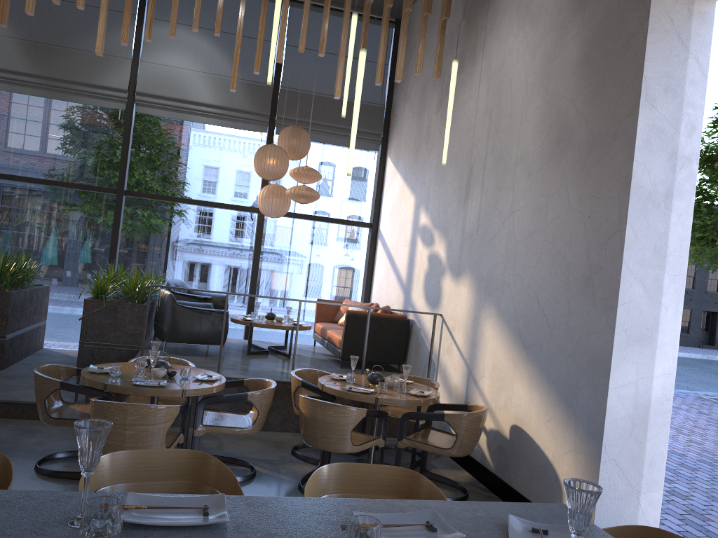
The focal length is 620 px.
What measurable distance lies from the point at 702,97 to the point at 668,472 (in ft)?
14.6

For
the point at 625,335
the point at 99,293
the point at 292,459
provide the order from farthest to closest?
the point at 99,293, the point at 292,459, the point at 625,335

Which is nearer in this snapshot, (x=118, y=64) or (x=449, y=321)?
(x=449, y=321)

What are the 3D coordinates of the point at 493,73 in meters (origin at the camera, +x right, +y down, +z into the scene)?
(1.37, -1.99, 6.31)

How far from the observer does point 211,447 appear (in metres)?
5.68

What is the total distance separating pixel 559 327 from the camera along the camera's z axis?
4642mm

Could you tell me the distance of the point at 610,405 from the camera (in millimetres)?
4028

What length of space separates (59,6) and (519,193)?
729 centimetres

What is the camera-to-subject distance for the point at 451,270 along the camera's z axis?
6.82 meters

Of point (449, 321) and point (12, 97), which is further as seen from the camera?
point (12, 97)

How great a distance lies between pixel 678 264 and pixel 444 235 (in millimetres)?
3226

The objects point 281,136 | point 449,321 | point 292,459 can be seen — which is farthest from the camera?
point 281,136

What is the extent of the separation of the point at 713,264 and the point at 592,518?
12126 millimetres

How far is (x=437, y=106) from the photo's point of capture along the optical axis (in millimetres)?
7861

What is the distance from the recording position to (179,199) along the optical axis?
9.32 metres

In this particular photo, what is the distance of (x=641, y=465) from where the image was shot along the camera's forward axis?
4.09 m

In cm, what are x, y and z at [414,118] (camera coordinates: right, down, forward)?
(79, -213, 876)

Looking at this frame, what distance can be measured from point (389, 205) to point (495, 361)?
173 inches

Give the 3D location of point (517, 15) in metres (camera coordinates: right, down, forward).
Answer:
(1.51, -2.42, 5.93)

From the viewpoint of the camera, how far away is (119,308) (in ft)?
24.2

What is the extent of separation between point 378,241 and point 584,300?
18.7 ft

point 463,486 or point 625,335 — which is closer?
point 625,335

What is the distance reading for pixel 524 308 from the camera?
5.18 metres
